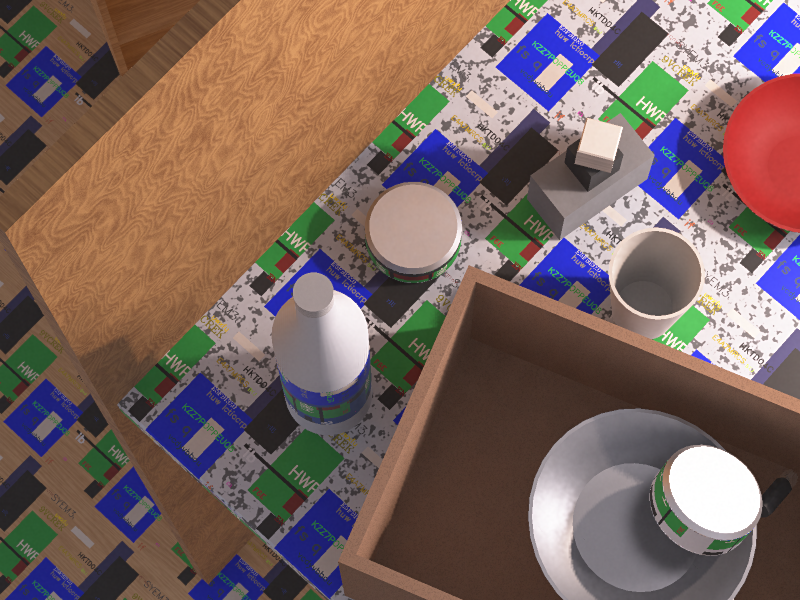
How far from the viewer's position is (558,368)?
1.835m

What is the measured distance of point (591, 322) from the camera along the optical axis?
169.2cm

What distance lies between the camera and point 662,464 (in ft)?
5.695

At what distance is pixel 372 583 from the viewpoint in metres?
1.670

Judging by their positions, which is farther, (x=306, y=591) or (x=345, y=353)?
(x=306, y=591)

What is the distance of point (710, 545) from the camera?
166.2cm

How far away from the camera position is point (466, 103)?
1928 millimetres

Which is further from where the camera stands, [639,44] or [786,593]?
[639,44]

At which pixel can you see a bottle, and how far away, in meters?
(323, 357), 1.640 meters

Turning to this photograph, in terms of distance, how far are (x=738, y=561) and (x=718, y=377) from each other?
15.1 centimetres

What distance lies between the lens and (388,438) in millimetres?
1840

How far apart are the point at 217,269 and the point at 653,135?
41.7cm

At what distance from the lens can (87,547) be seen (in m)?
2.760

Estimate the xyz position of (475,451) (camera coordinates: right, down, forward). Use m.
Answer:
(0.065, 0.130, 1.833)

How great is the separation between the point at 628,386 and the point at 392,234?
0.245 meters

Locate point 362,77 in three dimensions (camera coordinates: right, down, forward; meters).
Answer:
(-0.031, -0.184, 1.760)

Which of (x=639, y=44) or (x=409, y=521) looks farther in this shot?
(x=639, y=44)

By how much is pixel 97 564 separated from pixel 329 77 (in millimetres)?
1230

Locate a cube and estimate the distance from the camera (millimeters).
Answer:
[598,145], 1776 millimeters
